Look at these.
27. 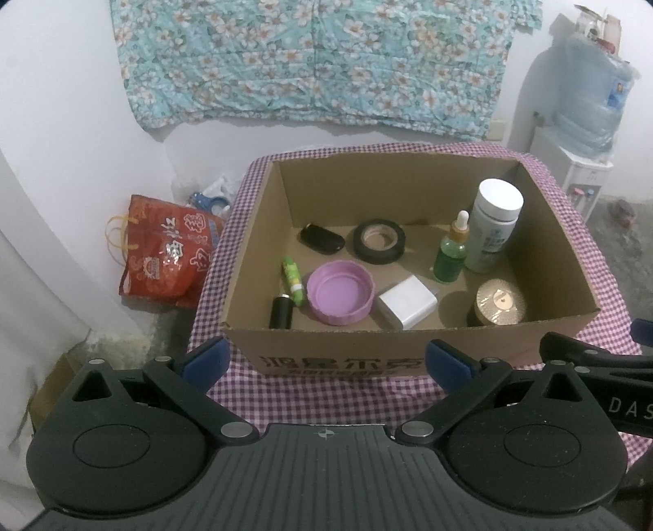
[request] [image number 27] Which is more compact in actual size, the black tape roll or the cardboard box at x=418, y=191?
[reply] black tape roll
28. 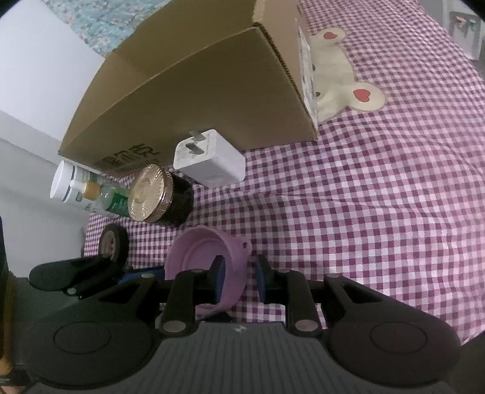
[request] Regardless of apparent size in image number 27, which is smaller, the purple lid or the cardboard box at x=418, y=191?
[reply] purple lid
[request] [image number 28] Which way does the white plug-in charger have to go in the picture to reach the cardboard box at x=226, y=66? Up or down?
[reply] up
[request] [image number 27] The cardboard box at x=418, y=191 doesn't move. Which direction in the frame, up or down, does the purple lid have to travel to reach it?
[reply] up
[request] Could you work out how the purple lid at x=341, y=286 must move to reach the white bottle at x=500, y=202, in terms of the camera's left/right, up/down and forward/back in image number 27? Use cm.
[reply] 15.1 right, 8.3 up, 7.0 back
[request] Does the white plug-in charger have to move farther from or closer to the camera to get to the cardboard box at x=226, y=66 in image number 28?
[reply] closer
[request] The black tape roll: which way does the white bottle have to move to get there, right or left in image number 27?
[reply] left
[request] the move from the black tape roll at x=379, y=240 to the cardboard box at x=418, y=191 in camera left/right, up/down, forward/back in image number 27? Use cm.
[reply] 4.5 right, 5.9 up, 2.4 back
